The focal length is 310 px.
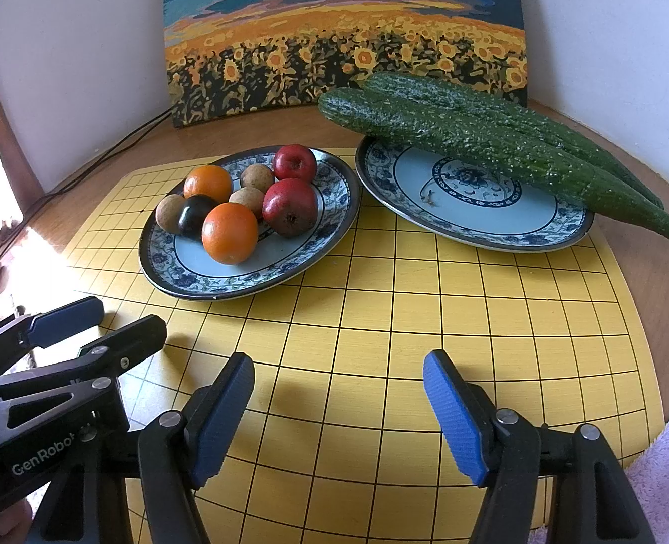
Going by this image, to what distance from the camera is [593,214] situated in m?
0.141

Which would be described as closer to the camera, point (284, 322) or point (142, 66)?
point (284, 322)

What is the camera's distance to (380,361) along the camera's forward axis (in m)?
0.127

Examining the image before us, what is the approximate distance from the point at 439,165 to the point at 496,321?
5.15 inches

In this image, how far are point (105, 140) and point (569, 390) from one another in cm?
63.9

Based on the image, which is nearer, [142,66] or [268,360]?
[268,360]

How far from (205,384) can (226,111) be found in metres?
0.360

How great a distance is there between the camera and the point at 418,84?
8.27 inches

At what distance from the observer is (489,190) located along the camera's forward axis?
0.189 meters

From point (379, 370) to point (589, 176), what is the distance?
0.165 metres

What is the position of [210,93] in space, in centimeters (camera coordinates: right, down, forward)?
(-16.8, -24.1, 34.1)

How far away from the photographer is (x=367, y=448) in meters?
0.103

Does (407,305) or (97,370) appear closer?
(97,370)

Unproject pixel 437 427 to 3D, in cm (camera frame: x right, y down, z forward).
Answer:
(4.0, 6.1, 10.5)

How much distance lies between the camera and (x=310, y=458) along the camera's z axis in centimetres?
10.3

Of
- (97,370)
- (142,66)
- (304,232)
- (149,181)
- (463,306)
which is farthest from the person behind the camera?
(142,66)

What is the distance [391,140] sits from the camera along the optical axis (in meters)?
0.201

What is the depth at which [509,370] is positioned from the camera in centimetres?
11.5

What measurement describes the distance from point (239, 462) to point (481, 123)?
0.224 m

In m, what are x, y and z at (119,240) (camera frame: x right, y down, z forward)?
(-0.176, -0.026, 0.206)

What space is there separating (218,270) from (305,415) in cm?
9.4

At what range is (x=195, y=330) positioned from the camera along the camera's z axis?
0.146 meters

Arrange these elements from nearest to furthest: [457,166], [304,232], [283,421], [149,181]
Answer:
[283,421]
[304,232]
[457,166]
[149,181]
